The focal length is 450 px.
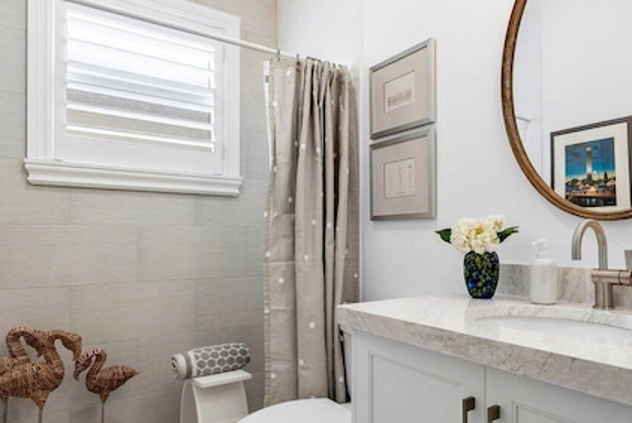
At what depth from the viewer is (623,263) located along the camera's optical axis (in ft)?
3.64

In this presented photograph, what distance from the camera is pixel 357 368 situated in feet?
3.87

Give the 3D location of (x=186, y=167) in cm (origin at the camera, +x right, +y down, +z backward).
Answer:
(-67, -22, -250)

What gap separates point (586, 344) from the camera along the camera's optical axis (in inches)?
28.6

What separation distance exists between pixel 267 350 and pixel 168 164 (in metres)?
1.14

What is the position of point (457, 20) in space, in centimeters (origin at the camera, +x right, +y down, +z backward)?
(52, -68, -166)

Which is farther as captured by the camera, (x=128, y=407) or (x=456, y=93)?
(x=128, y=407)

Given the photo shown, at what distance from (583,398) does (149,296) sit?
2132 millimetres

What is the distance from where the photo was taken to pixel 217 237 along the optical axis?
2563 millimetres

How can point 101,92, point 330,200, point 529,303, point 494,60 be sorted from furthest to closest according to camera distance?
point 101,92, point 330,200, point 494,60, point 529,303

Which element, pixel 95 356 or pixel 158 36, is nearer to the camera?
pixel 95 356

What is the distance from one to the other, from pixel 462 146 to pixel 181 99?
1552mm

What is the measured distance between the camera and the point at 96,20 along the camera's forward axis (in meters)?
2.36

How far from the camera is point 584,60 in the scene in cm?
125

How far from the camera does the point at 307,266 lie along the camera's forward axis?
1906 mm

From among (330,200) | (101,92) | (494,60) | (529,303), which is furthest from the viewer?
(101,92)

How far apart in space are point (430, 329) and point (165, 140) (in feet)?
6.32

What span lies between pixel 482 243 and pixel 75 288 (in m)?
1.88

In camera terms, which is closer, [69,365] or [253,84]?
[69,365]

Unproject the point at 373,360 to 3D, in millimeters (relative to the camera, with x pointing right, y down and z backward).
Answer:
(148, 381, -1123)

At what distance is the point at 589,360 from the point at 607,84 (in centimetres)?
89

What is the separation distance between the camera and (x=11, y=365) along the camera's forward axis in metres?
1.93

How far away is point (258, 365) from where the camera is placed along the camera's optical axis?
256 cm
